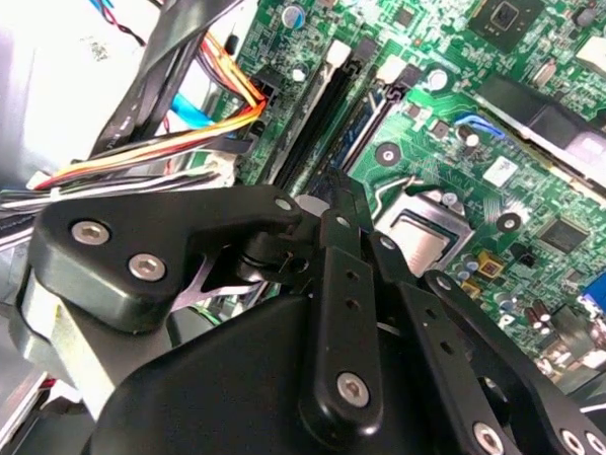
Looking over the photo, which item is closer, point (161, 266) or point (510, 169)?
point (161, 266)

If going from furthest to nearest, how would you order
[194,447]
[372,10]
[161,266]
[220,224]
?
1. [372,10]
2. [220,224]
3. [161,266]
4. [194,447]

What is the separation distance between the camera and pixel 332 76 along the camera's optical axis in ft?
0.531

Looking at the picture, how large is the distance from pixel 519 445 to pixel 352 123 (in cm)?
13.2

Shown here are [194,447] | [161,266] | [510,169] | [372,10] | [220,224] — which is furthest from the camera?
[510,169]

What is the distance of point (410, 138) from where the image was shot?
183mm

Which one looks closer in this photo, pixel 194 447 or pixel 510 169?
pixel 194 447

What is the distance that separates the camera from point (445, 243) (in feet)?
0.676

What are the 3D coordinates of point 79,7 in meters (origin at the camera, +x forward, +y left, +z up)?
(0.178, 0.100, 0.099)

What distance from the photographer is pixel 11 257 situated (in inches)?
6.96

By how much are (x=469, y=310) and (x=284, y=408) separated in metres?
0.072

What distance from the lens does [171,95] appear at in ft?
0.438

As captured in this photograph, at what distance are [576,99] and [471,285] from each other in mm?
103

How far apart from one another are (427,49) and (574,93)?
68 millimetres

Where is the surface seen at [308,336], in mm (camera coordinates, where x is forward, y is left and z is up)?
(78, -1, -21)

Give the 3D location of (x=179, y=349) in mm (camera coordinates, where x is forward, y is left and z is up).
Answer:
(68, 21, -20)

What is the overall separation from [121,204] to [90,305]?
2.4 centimetres

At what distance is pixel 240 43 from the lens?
6.49 inches

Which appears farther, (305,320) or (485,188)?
(485,188)

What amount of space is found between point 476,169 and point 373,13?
3.39 inches

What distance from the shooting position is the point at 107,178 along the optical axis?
5.76 inches

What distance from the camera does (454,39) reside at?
0.160 metres

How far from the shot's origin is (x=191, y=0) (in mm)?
100
